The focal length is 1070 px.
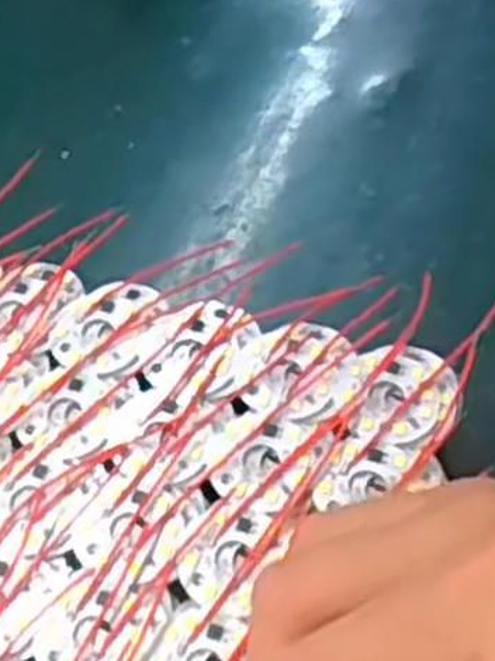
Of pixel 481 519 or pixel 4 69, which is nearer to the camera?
pixel 481 519

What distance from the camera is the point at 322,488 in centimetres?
31.8

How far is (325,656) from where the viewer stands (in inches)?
8.73

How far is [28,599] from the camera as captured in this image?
29.6cm

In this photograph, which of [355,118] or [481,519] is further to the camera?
[355,118]

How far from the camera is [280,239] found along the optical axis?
0.415 meters

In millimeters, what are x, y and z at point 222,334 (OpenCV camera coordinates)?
(-8, 1, 345)

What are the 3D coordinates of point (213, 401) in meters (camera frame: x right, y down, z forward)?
(-0.011, 0.021, 0.333)

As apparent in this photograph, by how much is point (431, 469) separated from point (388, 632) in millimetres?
107

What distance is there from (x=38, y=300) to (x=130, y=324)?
0.033 metres

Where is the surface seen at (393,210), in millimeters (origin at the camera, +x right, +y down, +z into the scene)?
(56, -47, 421)

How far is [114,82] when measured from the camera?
0.461 metres

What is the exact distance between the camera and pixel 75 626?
0.961 ft

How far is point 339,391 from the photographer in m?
0.334

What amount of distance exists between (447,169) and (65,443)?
0.196m

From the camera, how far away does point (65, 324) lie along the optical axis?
0.348 meters

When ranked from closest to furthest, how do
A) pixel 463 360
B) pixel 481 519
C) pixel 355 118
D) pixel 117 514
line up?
pixel 481 519, pixel 117 514, pixel 463 360, pixel 355 118

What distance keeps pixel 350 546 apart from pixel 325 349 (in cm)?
11.0

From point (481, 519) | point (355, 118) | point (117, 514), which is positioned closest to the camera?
point (481, 519)

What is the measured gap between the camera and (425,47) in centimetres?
46.5

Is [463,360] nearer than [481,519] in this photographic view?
No

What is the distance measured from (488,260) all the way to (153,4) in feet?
0.651

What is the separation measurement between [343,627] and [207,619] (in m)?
0.080
